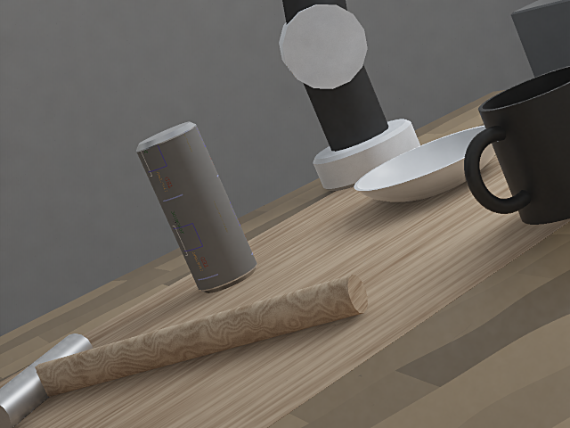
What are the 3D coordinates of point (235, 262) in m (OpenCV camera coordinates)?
(-0.040, 0.039, 0.957)

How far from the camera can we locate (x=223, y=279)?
3.136 feet

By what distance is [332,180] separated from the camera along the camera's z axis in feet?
3.81

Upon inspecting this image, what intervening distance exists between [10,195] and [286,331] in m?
3.86

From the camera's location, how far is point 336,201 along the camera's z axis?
1119 mm

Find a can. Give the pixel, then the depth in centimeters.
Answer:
(197, 208), 94.5 centimeters

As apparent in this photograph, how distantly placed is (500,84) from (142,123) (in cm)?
131.1

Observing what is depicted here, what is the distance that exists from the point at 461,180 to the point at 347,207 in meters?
0.15

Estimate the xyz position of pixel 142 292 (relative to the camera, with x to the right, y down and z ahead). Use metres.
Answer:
(-0.131, 0.072, 1.088)

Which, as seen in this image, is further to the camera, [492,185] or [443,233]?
[492,185]

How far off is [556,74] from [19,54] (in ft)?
12.35

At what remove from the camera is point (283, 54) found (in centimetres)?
114.4

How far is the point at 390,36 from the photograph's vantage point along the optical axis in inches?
167.35

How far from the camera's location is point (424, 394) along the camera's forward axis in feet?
1.87

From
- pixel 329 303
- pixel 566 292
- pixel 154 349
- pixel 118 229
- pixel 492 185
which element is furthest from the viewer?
pixel 118 229

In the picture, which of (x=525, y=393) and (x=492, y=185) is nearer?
(x=525, y=393)

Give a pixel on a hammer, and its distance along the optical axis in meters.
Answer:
(176, 343), 0.788 meters

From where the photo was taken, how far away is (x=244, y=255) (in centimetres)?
96.4

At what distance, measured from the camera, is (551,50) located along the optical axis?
8.282 ft
